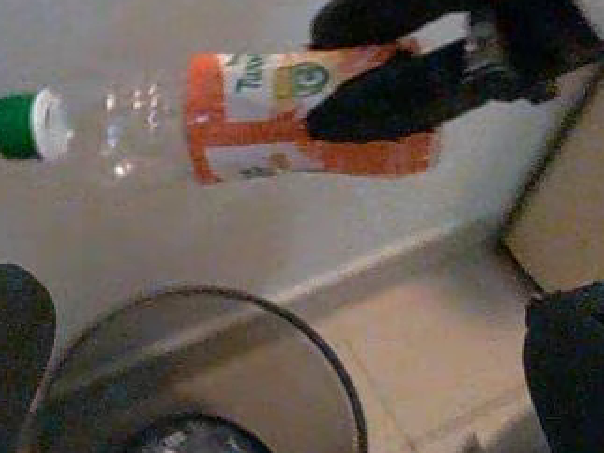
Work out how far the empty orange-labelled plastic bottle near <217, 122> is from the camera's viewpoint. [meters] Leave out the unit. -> 0.309
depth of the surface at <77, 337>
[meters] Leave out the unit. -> 0.648
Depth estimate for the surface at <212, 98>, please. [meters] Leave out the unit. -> 0.307
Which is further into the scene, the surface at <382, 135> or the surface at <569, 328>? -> surface at <382, 135>
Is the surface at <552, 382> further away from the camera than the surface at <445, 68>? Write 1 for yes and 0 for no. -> 0
